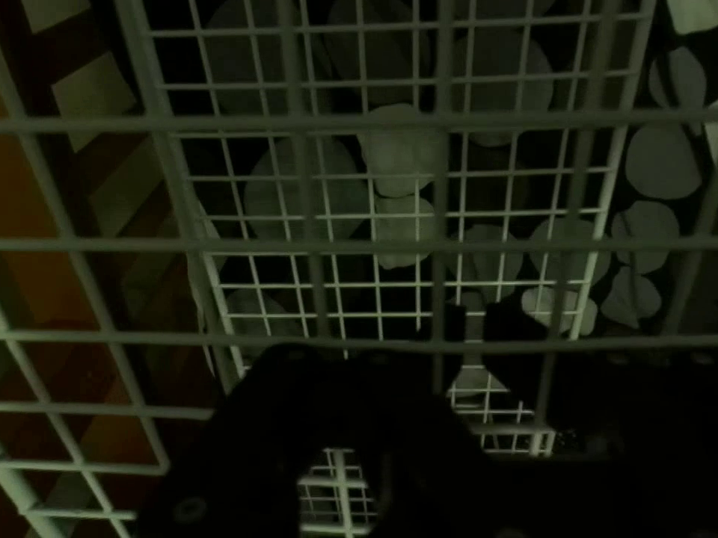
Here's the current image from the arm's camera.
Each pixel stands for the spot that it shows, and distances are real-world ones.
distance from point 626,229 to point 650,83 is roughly 14.5 cm
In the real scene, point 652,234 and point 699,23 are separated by 19.8 cm, point to point.
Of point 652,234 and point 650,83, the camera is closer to point 650,83.
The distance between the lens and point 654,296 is 58.4 cm.
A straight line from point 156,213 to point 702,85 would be 55.2 cm long.
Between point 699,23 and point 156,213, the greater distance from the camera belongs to point 156,213.
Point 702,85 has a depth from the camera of 46.4 cm.
